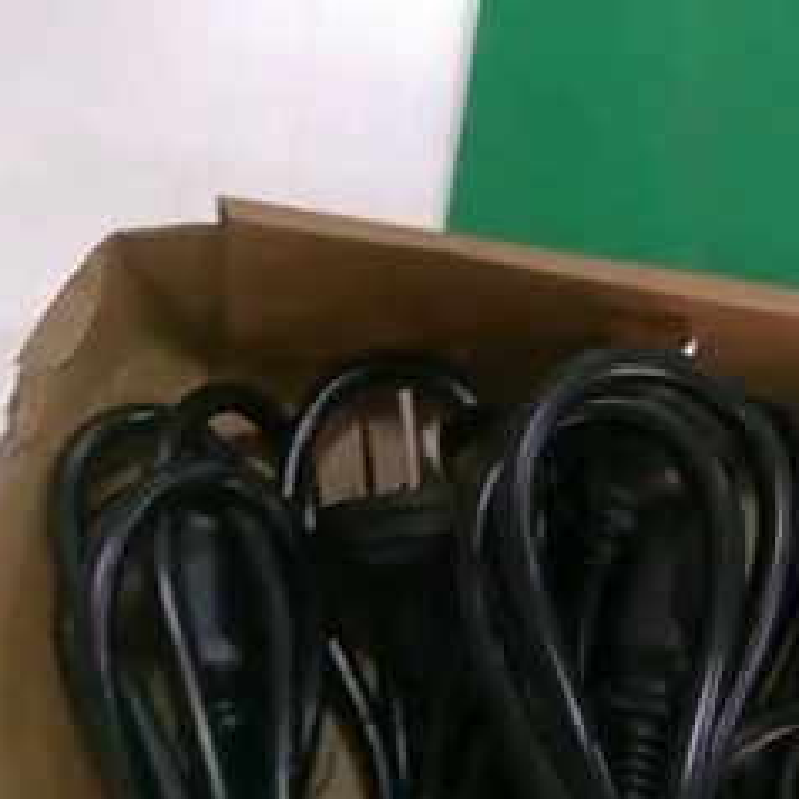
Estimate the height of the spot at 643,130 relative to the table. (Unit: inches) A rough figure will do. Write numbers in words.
zero inches
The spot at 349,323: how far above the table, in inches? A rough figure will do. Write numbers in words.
one inch
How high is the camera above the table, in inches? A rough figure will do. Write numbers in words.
eleven inches
